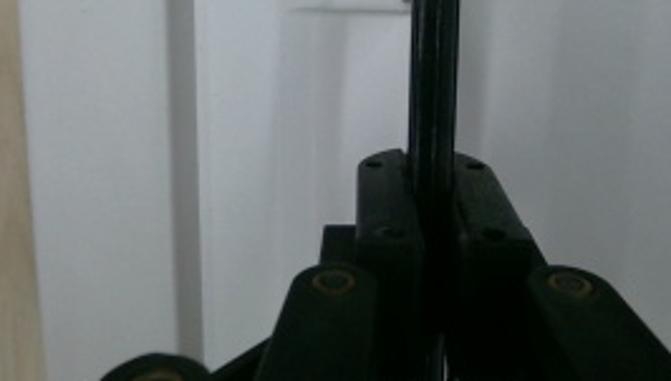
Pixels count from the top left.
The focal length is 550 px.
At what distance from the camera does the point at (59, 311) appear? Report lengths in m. around 0.302 m
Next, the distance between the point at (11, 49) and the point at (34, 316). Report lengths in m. around 0.144 m
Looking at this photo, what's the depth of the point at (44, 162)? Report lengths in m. around 0.284 m
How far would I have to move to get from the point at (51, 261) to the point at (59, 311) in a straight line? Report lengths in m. around 0.028 m
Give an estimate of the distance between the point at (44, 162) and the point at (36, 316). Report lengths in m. around 0.090 m
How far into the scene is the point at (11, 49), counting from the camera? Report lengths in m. around 0.281 m
